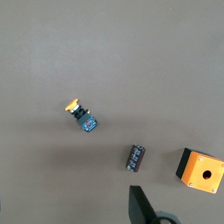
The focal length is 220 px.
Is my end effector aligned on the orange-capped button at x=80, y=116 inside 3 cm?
yes

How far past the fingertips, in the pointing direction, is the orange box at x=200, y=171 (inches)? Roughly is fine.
13 in

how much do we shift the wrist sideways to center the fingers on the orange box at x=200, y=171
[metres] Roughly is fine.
right: 0.29 m

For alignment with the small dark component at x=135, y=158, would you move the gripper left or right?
right

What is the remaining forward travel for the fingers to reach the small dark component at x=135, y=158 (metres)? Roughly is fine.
0.36 m

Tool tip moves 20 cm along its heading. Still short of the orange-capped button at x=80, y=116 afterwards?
yes

